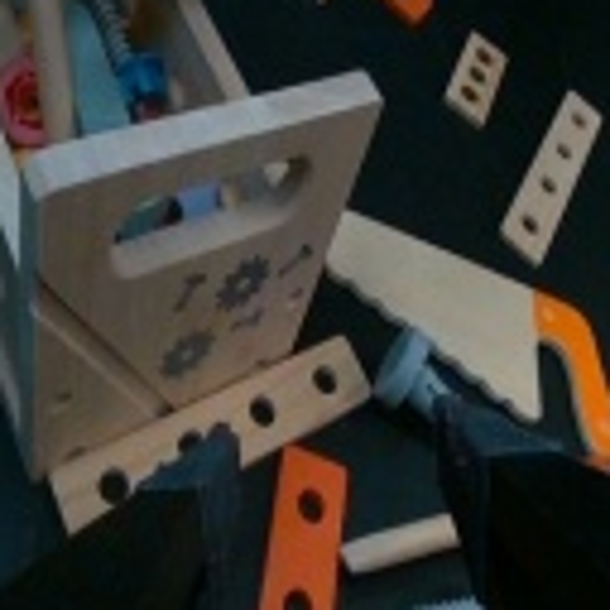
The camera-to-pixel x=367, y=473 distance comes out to 0.322 metres.
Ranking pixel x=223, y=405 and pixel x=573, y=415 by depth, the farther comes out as pixel x=573, y=415.
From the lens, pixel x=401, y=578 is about 0.306 metres away.
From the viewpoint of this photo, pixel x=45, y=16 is 0.276 metres away.
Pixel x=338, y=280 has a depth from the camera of 0.363 metres.
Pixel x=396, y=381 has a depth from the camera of 0.326 metres.
